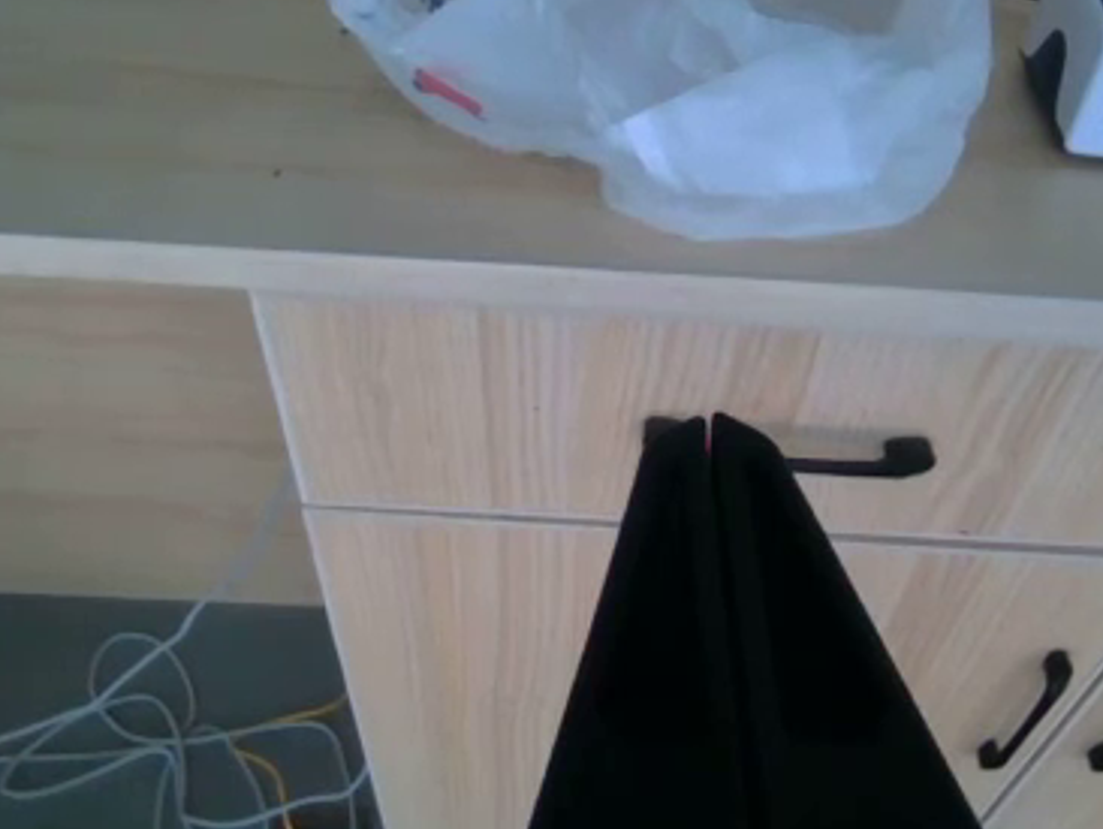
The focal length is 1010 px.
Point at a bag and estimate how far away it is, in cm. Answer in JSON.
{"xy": [736, 61], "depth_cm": 29.5}
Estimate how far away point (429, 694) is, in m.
0.602
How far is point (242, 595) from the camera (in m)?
1.317
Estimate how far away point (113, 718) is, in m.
1.207
